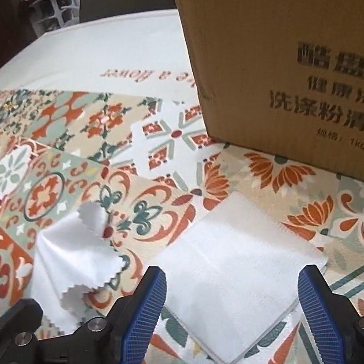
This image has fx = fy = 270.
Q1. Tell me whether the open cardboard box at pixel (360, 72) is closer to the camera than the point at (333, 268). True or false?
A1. True

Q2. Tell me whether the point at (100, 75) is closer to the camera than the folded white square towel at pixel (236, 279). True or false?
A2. False

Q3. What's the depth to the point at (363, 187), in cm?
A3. It's about 15.4 cm away.

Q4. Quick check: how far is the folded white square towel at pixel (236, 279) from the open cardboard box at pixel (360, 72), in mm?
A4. About 125 mm, straight-line.

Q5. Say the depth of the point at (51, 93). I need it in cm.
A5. I'd estimate 36.6 cm.

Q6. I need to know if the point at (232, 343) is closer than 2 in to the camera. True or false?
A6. False

